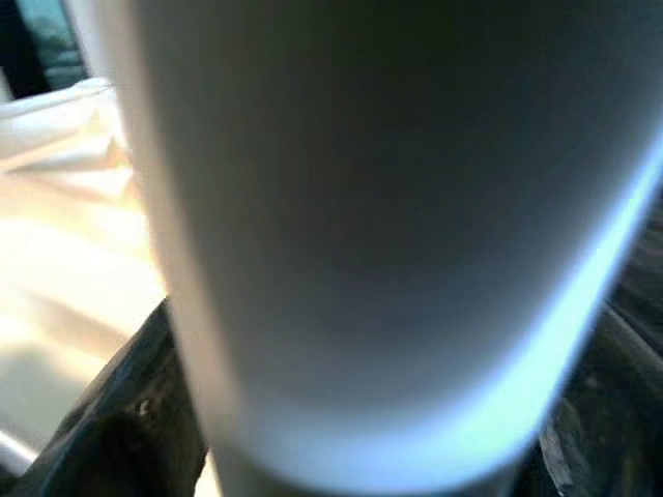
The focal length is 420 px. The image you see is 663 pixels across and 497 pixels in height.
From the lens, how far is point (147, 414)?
0.060 m

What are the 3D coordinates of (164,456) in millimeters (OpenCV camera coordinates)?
(-25, 32, 63)

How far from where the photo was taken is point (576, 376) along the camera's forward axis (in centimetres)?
6.5

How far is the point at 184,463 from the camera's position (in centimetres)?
6.7

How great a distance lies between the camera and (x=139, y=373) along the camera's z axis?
0.201ft

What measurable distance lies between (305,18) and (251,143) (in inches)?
0.62

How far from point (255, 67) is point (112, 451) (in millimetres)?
54

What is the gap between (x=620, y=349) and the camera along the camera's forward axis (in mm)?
61

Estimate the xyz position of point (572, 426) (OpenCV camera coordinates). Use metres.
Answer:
(0.037, 0.028, 0.064)

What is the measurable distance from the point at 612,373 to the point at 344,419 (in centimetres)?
4.0

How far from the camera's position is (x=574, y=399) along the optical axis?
0.210ft

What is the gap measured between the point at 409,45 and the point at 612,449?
0.206 ft

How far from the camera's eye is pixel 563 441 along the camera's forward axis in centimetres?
6.4

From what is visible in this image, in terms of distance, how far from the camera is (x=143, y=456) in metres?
0.061

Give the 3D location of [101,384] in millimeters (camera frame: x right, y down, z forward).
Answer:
(-34, 21, 61)

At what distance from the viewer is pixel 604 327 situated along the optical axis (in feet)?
0.205
